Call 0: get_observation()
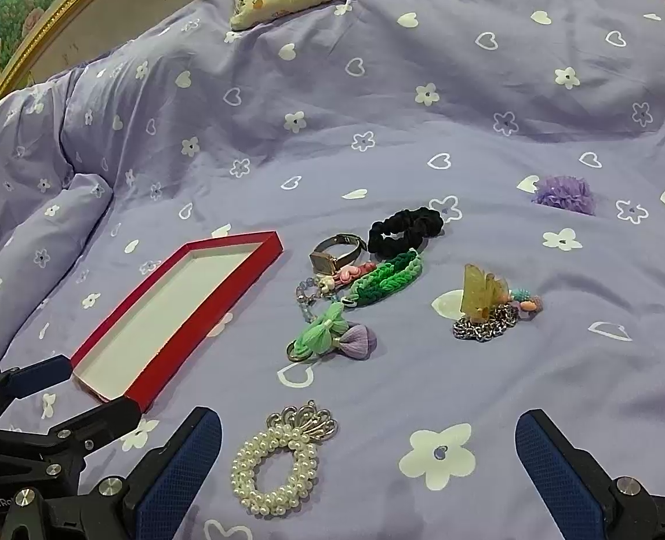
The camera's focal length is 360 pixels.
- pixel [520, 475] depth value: 14.7 cm
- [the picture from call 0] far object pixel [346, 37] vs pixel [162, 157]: pixel [162, 157]
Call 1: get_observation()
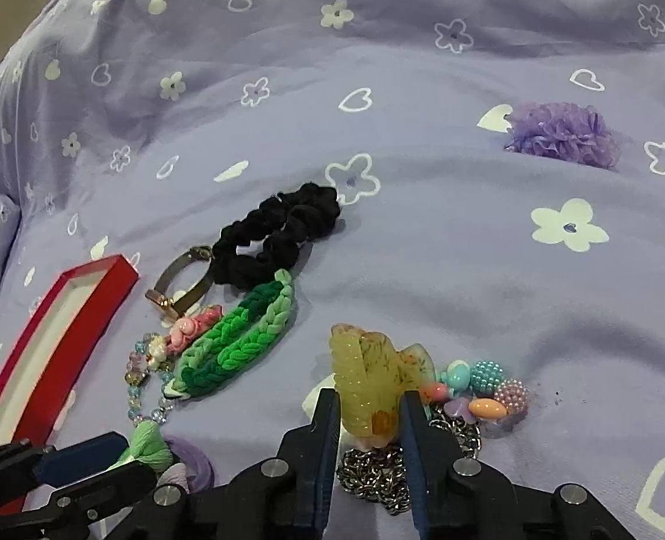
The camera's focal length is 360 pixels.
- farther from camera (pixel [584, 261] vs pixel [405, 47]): pixel [405, 47]
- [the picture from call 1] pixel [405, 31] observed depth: 33.6 cm
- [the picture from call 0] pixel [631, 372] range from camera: 16.1 cm
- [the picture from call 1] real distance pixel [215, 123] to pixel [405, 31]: 25.6 cm
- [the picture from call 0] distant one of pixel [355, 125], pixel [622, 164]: pixel [355, 125]
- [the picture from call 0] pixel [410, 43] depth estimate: 53.1 cm
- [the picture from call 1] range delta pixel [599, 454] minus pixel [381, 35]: -26.7 cm
